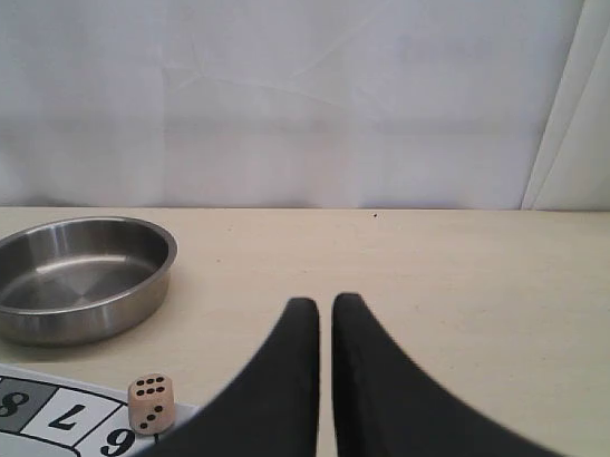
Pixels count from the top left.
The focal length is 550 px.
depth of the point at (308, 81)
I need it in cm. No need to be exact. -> Depth: 65cm.
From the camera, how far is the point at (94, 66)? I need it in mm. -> 641mm from the camera.
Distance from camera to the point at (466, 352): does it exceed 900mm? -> No.
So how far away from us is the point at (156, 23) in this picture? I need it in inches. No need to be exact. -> 24in, roughly.
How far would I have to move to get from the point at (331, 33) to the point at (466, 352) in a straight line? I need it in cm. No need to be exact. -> Around 38cm, point to point.
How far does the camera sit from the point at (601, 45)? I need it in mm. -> Its depth is about 634mm.
